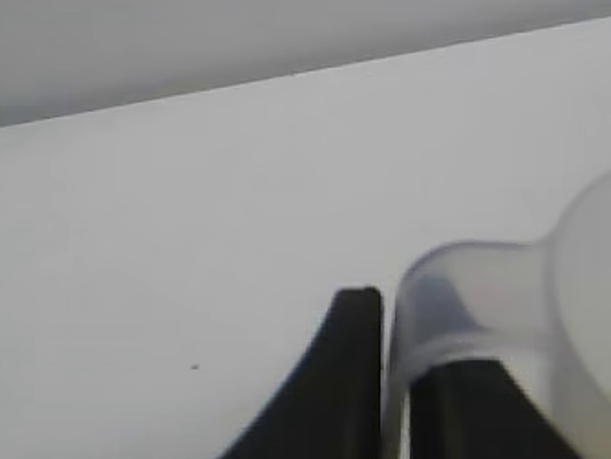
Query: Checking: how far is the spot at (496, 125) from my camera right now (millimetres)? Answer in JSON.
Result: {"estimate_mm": 277}
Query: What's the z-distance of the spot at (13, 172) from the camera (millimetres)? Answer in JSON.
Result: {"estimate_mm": 264}
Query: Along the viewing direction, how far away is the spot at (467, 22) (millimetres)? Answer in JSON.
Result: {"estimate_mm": 314}
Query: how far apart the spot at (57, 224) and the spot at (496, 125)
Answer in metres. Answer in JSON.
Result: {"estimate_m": 0.126}
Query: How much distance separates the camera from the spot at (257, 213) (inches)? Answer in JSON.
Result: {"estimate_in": 9.7}
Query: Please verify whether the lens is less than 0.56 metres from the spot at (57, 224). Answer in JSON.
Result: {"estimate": true}
